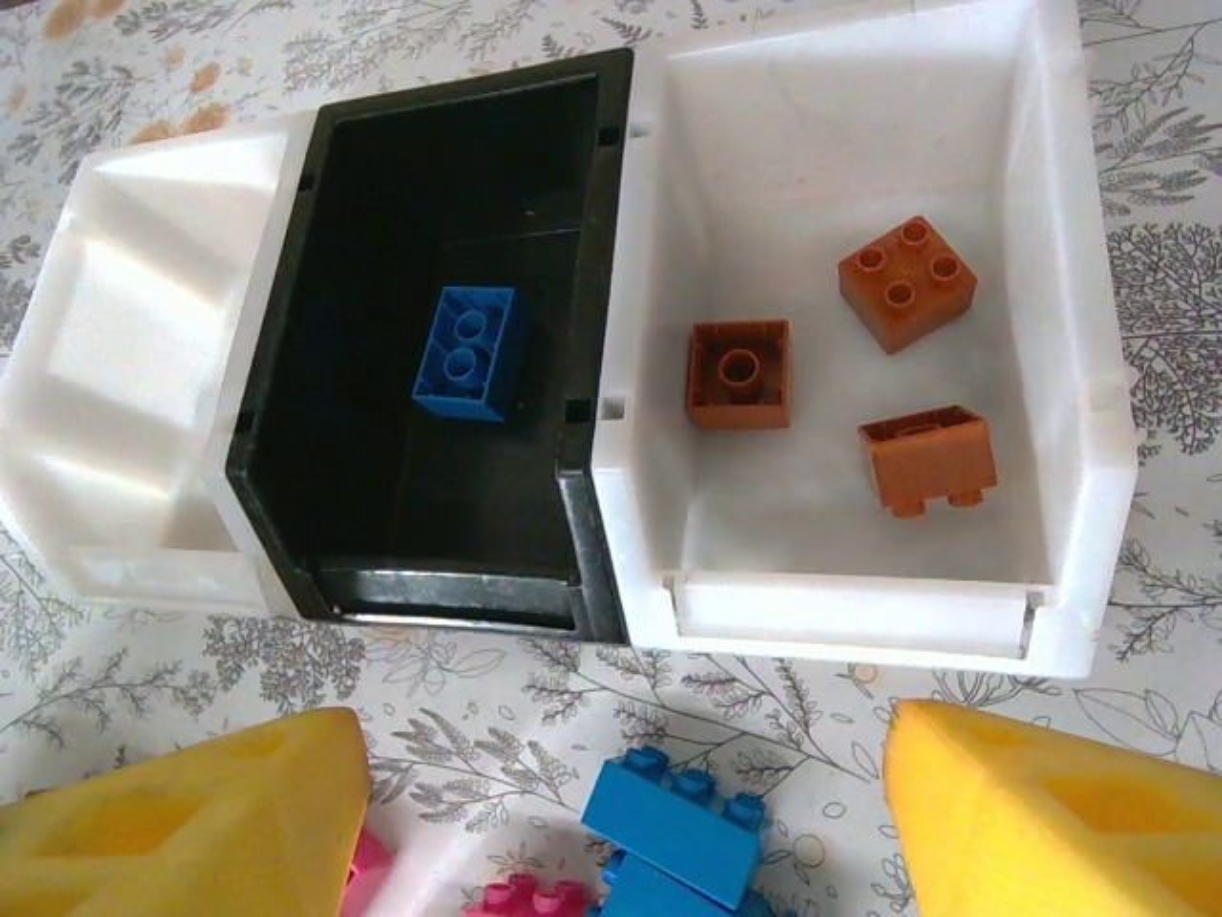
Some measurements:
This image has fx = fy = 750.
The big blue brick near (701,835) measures 28 millimetres across.
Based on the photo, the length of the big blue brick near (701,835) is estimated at 48 millimetres.
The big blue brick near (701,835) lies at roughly 200 millimetres from the camera.
